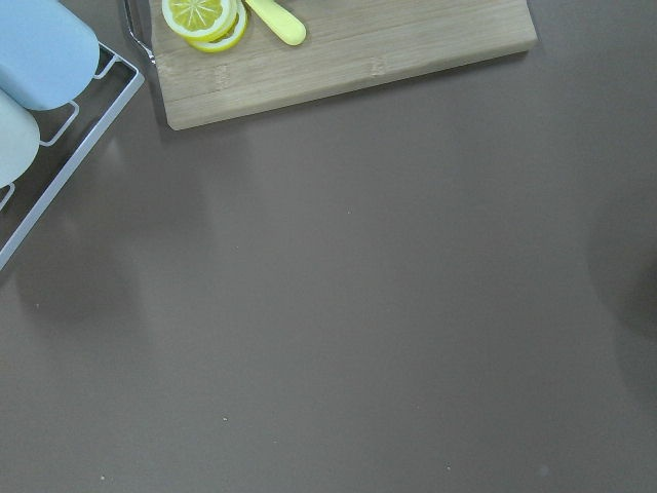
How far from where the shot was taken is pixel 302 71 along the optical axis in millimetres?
412

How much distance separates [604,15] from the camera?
16.99 inches

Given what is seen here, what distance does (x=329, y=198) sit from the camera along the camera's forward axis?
41.7 centimetres

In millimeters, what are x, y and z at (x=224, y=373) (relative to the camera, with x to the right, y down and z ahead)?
(-88, 105, 403)

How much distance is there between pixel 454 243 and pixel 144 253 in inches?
10.55

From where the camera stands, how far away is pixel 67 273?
1.351 ft

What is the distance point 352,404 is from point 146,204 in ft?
0.809

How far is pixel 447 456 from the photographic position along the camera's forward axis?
1.296 feet

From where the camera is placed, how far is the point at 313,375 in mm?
402

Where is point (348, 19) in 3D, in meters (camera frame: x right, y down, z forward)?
(0.017, -0.201, 0.416)

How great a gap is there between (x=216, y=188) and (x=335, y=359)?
7.10 inches

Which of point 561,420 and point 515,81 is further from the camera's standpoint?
point 515,81

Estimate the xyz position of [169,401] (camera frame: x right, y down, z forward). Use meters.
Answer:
(-0.134, 0.127, 0.401)

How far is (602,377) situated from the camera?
400 mm

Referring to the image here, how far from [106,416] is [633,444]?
17.36 inches

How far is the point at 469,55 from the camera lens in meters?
0.414

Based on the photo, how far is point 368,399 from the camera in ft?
1.312

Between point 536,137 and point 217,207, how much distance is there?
0.287 m

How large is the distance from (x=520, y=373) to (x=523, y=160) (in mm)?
183

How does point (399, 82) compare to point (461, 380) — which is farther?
point (399, 82)
